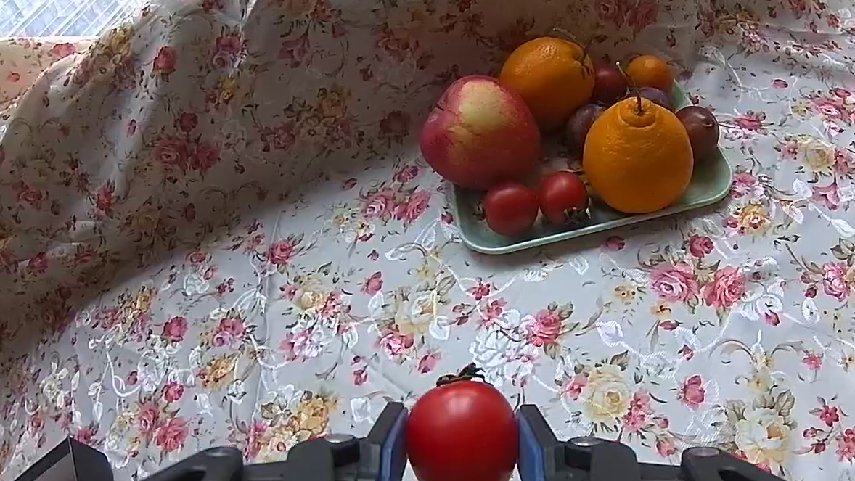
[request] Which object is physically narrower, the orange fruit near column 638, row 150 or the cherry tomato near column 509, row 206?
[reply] The cherry tomato
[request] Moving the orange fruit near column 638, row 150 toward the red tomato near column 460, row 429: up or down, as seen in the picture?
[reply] Down
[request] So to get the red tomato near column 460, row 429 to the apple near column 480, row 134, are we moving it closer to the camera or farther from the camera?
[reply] Farther
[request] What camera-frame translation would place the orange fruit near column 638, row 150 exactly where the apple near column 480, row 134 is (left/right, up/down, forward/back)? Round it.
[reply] 9 centimeters left, then 1 centimeter up, then 3 centimeters forward
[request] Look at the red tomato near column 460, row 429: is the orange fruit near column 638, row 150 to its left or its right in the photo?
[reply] Right
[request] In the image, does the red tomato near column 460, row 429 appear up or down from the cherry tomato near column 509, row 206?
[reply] Down
